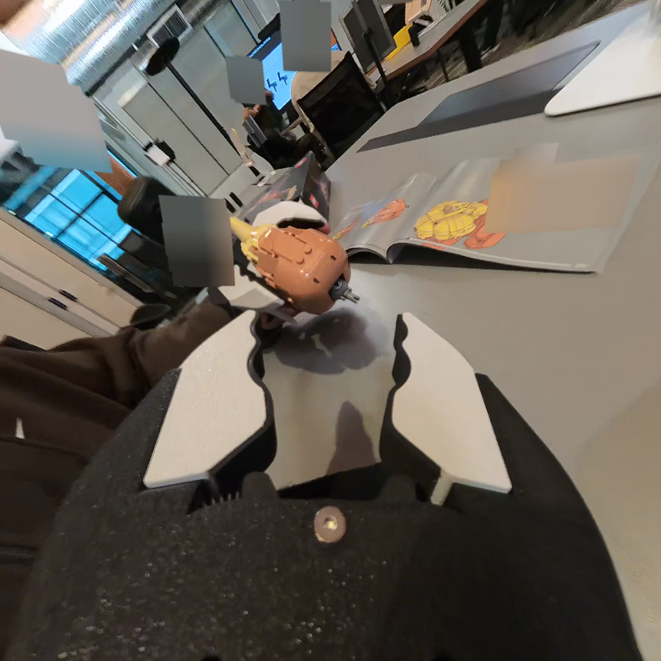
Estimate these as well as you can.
[request] Estimate the distance that separates the open booklet at (465, 229) and the spot at pixel (440, 660).
[reply] 27.1 centimeters.
[request] Which object, the spot at pixel (633, 303) or the open booklet at (465, 229), has more distance to the camera?
[reply] The open booklet at (465, 229).
[request] Tell me how far into the scene the spot at pixel (622, 502) sits, measured from the camera.
[reply] 11.5 centimeters.
[request] What's the distance from my viewpoint to the spot at pixel (440, 660)?
[reply] 3.8 centimeters.
[request] Order the spot at pixel (493, 129) and the spot at pixel (610, 71) by distance to the camera: which is closest?
[reply] The spot at pixel (610, 71).
[request] What's the range from the camera to the spot at pixel (244, 413)?
[reply] 7.5 centimeters.
